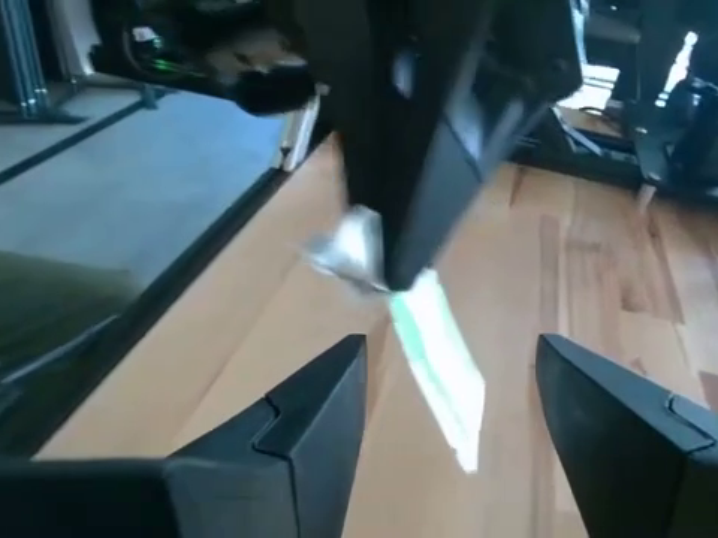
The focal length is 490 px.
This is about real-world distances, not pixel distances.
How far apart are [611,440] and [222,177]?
200.9cm

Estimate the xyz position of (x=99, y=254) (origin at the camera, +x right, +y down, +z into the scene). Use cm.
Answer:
(-78.5, -4.3, 157.0)

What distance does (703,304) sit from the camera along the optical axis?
0.319 metres

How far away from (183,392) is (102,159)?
80.81 inches

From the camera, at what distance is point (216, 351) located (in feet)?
0.895

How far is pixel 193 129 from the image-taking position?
7.456ft

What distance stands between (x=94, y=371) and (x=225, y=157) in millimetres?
1940

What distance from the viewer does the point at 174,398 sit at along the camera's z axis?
0.250 metres

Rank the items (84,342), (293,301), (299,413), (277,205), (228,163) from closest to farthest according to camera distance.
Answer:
(299,413), (84,342), (293,301), (277,205), (228,163)

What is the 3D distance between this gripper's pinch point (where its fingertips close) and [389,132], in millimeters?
54

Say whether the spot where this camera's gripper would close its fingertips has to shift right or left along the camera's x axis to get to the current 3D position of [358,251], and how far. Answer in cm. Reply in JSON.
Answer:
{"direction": "left", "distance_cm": 2.3}

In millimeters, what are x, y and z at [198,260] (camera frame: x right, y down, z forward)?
(-103, -5, 328)

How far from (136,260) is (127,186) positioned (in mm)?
465

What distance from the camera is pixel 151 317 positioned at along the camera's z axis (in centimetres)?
28.8

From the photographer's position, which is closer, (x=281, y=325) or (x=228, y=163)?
(x=281, y=325)

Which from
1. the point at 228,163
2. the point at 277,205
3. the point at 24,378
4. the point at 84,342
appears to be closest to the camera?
the point at 24,378

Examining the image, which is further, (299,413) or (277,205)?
(277,205)

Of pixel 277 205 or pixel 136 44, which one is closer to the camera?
pixel 277 205

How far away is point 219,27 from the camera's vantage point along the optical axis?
6.33 inches

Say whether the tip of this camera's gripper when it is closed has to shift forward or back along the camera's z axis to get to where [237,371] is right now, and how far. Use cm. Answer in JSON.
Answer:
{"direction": "forward", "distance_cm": 15.6}

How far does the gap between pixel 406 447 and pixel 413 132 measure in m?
0.171

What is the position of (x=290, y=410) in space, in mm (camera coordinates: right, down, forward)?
(-9, 20, 70)

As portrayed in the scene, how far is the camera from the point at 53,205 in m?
1.753

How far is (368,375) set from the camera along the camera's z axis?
26.4cm

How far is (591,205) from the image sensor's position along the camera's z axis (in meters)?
0.411

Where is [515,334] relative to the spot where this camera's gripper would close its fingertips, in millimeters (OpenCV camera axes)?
(74, 22, 184)

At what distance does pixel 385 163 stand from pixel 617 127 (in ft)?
1.651
